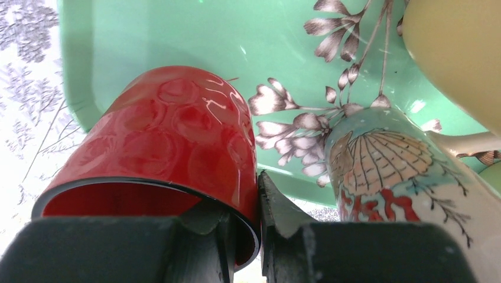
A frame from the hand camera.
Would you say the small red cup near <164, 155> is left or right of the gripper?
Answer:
left
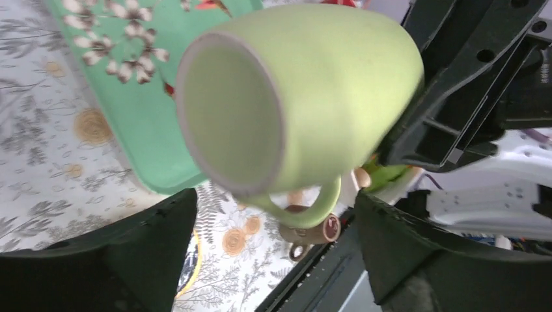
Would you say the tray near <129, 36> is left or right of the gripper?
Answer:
left
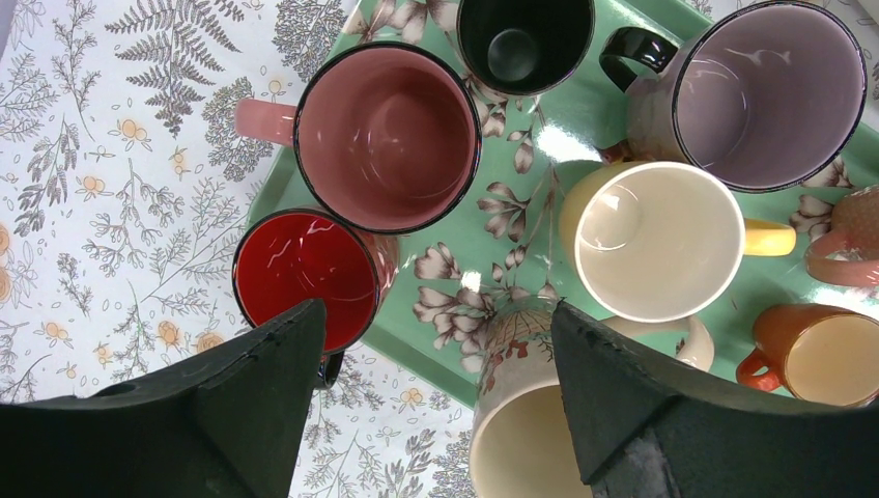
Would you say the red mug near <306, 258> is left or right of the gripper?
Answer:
left
